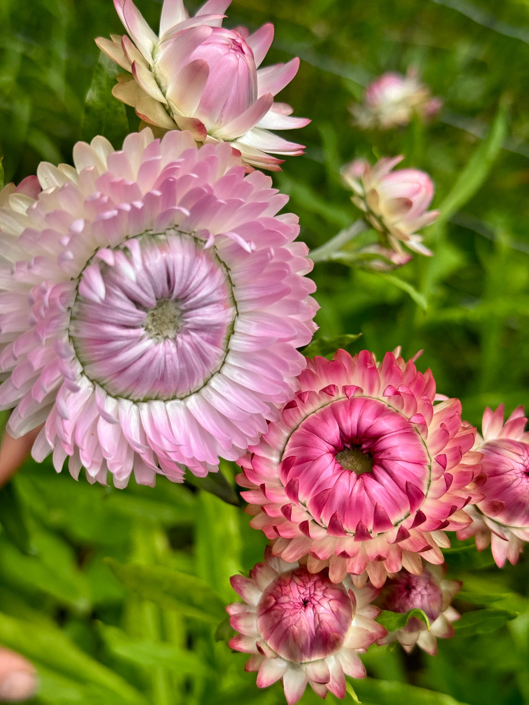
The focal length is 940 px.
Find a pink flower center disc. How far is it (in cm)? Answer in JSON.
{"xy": [153, 318], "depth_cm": 15.7}
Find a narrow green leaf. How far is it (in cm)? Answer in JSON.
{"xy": [476, 167], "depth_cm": 28.2}
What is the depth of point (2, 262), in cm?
14.5
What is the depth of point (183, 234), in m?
0.15
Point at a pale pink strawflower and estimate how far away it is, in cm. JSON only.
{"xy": [362, 469], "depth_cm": 16.0}
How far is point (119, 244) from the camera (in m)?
0.15
